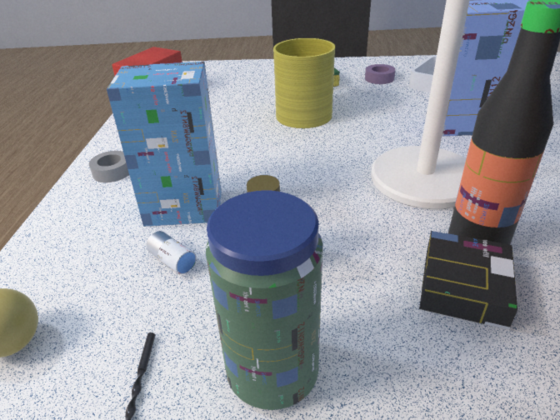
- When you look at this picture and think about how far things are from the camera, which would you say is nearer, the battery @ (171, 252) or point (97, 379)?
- point (97, 379)
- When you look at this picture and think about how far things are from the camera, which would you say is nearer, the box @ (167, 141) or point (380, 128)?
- the box @ (167, 141)
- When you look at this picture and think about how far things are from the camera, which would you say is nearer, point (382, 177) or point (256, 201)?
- point (256, 201)
